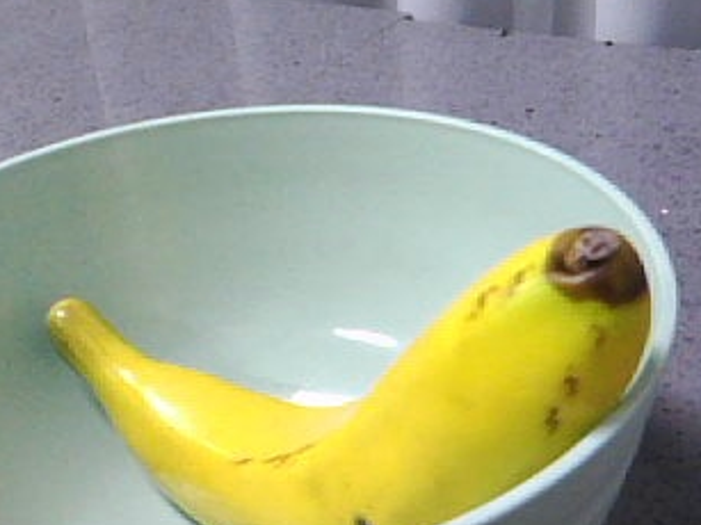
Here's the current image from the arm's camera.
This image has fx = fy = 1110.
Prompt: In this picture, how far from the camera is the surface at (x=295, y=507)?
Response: 24.9 cm

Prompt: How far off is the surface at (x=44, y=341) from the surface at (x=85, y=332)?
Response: 1.4 cm

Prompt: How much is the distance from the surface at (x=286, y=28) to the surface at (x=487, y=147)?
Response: 42.4 cm

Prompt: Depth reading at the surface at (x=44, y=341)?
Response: 32.1 cm

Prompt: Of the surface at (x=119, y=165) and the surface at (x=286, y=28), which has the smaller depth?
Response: The surface at (x=119, y=165)

